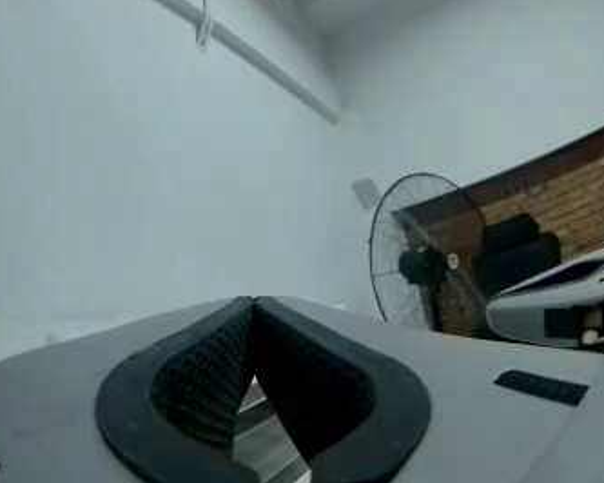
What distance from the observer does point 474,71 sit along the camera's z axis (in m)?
1.492

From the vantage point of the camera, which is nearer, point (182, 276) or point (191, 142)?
point (182, 276)

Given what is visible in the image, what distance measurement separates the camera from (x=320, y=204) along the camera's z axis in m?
1.383

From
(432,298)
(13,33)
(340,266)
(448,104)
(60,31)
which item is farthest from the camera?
(448,104)

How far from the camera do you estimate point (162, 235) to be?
0.631 m

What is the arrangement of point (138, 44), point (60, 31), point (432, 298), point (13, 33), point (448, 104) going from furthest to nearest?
point (448, 104), point (432, 298), point (138, 44), point (60, 31), point (13, 33)

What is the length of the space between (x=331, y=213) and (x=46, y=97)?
4.291 feet

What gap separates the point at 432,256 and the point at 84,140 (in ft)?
4.167

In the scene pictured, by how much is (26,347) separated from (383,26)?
2.685 m

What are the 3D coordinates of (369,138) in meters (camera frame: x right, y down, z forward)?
(0.506, -0.716, 1.897)

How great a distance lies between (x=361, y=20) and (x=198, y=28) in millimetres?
1763

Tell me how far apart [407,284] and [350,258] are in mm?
382

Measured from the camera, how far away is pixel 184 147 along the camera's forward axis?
2.368 feet

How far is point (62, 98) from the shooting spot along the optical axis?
16.36 inches

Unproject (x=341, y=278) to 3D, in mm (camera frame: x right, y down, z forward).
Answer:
(198, 186, 1423)

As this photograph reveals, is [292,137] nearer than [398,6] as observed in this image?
Yes

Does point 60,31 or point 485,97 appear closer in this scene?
point 60,31

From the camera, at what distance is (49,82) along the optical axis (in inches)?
15.17

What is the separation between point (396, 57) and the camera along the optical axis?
1758 millimetres

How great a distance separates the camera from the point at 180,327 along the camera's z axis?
0.295 ft

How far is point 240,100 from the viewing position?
0.997 metres

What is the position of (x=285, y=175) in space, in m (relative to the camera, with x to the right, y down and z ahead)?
(-0.066, -0.284, 1.169)

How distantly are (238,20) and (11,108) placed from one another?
43.94 inches
